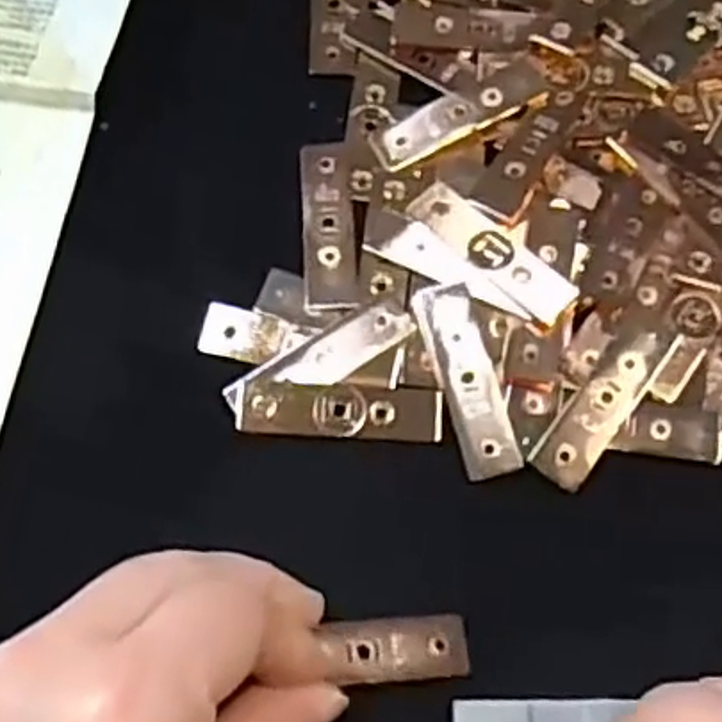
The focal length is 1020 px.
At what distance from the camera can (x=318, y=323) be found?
0.31 meters

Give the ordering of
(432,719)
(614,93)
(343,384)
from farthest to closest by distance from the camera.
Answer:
(614,93) → (343,384) → (432,719)

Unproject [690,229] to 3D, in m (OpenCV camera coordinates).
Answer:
(0.104, -0.042, 0.320)

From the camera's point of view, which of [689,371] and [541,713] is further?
[689,371]

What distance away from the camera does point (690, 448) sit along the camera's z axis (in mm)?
299

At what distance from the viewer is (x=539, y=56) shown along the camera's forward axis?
34.2 centimetres

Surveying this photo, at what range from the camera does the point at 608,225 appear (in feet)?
1.04

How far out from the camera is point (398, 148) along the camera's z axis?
33.4 cm

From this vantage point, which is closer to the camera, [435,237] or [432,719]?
[432,719]

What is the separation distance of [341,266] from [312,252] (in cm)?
1.0

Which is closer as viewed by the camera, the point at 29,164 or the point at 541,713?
the point at 541,713

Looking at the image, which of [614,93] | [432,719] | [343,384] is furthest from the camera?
[614,93]

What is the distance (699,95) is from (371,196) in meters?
0.12

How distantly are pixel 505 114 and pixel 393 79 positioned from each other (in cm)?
4.1

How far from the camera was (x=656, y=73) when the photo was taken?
338 millimetres

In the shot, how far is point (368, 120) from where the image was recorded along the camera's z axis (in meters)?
0.34

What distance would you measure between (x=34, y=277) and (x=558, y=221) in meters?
0.16

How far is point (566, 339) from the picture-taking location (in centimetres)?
30.8

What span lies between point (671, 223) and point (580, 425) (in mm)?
74

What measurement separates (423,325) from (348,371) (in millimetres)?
27

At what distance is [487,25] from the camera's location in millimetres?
347

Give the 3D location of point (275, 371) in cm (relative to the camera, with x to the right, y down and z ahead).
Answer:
(-2.6, 0.3, 30.4)

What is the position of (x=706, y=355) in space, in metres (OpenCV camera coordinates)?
(0.105, -0.002, 0.309)
